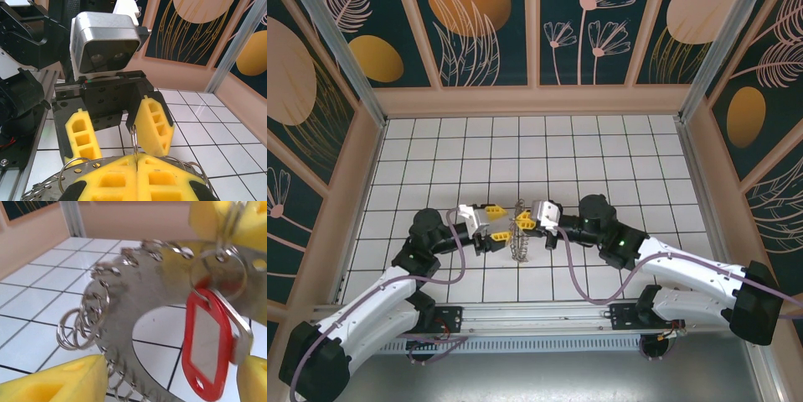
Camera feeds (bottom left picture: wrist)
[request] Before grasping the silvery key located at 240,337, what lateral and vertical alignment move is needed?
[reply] It needs 2.1 cm to the right and 2.0 cm up.
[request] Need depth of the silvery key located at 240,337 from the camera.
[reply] Estimated at 7.8 cm.
